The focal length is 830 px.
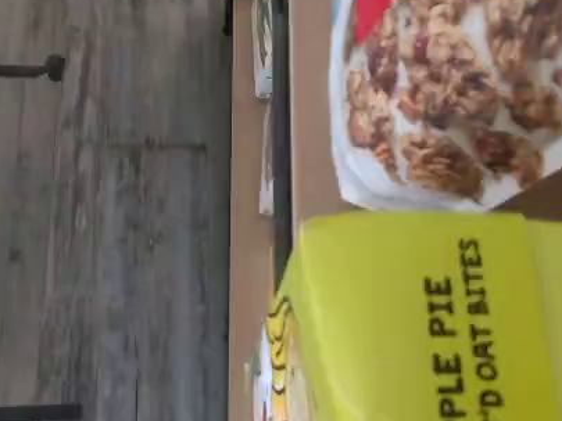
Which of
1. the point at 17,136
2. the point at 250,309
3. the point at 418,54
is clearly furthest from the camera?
the point at 17,136

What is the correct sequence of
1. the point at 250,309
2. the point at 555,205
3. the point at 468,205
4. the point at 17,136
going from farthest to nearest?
1. the point at 17,136
2. the point at 250,309
3. the point at 555,205
4. the point at 468,205

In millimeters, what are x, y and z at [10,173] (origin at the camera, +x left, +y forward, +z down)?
(350, 1067, -48)

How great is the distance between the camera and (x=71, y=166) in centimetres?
107.9

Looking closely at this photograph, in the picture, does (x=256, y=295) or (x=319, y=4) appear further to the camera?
(x=256, y=295)

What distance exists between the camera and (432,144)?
0.849ft

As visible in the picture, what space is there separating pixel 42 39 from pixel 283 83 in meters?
0.864

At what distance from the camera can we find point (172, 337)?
3.324ft

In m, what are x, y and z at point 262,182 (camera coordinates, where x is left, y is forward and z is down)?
(0.021, 0.994, -0.034)

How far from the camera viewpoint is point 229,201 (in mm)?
1086

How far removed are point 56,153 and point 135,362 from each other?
0.298 m

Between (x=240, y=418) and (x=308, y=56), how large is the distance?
2.135 feet

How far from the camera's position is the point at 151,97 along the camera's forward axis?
1.128 metres

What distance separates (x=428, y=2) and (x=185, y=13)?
3.215ft

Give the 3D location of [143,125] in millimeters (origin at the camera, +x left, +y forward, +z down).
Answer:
(183, 1111, -114)

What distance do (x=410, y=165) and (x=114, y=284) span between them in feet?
2.634

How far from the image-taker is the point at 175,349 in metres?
1.008

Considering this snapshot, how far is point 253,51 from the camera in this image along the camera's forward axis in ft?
3.535

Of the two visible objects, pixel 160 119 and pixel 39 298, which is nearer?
pixel 39 298

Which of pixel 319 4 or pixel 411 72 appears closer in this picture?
pixel 411 72

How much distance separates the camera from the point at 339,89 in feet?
1.004

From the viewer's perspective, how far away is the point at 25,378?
0.976m
